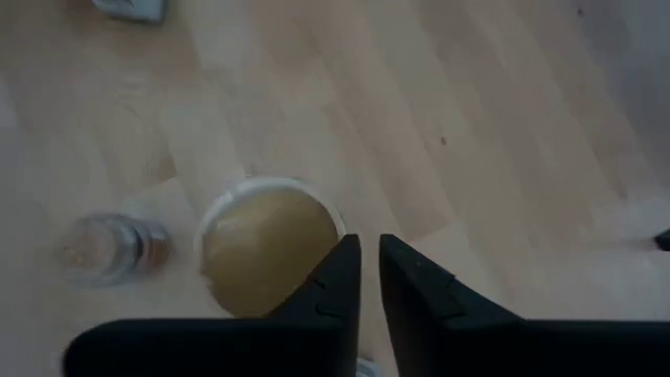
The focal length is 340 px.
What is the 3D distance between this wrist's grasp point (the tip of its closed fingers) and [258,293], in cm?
4.9

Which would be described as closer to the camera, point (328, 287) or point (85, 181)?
point (328, 287)

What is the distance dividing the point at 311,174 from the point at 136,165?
0.398ft

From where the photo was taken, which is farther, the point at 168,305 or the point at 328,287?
the point at 168,305

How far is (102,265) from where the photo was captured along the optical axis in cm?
17.0

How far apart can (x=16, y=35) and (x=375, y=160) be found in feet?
0.889

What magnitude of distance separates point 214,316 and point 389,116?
0.189 m

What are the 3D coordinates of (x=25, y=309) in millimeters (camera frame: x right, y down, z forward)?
(-199, 76, 215)

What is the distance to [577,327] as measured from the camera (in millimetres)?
34

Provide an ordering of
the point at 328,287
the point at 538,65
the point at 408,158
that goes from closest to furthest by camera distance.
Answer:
the point at 328,287 → the point at 408,158 → the point at 538,65

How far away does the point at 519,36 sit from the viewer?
0.280 metres

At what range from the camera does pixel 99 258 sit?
0.554ft

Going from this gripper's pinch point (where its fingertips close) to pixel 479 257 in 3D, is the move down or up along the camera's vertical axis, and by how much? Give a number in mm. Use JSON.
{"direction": "down", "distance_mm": 31}

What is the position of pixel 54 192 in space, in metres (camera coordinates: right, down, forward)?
(-0.191, 0.001, 0.226)

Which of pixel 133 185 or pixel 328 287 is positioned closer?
pixel 328 287

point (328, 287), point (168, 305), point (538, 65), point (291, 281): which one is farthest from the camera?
point (538, 65)

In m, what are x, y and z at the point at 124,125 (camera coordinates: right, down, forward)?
(-0.150, -0.046, 0.237)

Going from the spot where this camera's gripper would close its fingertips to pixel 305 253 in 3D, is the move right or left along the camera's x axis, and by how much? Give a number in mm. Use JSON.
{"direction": "left", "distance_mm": 23}

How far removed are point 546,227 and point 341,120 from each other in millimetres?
178

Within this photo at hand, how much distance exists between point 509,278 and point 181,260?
9.24 inches

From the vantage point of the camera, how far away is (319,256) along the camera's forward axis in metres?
0.131

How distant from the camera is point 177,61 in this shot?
0.247 m

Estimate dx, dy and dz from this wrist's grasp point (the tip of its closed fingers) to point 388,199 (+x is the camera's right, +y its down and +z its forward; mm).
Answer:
(27, -12, 140)

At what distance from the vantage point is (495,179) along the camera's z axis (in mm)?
260

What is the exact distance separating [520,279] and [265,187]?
21.4 cm

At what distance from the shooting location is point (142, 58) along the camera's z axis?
0.245 metres

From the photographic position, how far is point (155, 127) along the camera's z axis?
23.9cm
